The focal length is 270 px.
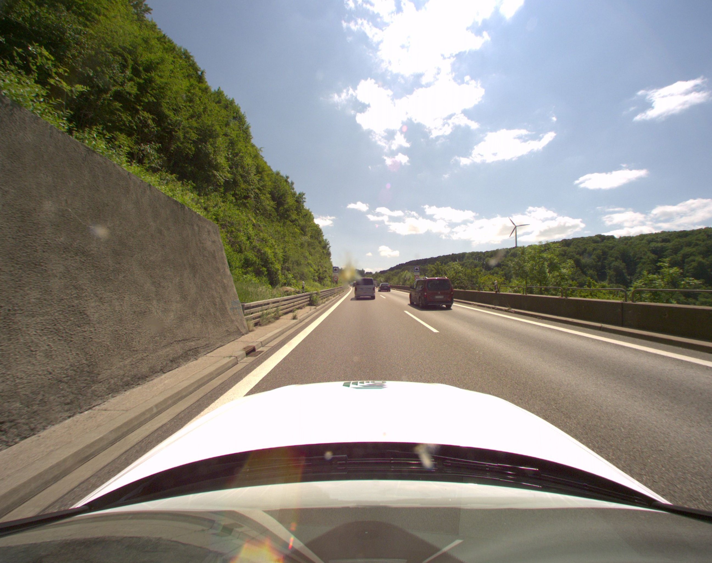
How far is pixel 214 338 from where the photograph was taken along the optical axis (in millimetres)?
5766

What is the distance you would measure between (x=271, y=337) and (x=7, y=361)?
4.78 meters

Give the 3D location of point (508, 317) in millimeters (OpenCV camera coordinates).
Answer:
(6049, 1527, 10958)

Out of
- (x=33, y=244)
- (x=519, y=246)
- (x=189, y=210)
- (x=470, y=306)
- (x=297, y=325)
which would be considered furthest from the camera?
(x=519, y=246)

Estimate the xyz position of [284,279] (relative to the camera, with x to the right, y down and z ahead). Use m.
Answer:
(-6.16, -0.03, 21.38)

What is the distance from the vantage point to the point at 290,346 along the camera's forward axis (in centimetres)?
638

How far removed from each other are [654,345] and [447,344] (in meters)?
4.66

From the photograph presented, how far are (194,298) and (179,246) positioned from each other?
1.12m

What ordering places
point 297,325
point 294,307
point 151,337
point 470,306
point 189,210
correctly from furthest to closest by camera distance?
point 470,306 → point 294,307 → point 297,325 → point 189,210 → point 151,337

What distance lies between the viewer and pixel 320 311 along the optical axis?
1406 cm

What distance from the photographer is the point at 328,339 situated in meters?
7.08

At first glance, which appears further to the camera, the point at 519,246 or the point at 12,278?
the point at 519,246

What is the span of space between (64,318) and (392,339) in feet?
19.1

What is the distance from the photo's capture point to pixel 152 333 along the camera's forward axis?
164 inches

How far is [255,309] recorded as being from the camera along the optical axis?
329 inches

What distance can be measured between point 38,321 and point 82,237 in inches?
49.1

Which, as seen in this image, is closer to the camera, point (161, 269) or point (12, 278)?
point (12, 278)

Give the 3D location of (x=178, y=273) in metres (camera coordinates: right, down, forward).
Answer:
(-3.57, -0.12, 5.22)

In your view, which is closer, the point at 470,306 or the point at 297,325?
the point at 297,325

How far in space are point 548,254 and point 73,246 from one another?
80.8ft

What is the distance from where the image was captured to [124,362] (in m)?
3.60

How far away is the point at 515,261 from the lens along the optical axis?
25334mm

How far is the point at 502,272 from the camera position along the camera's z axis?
30898mm
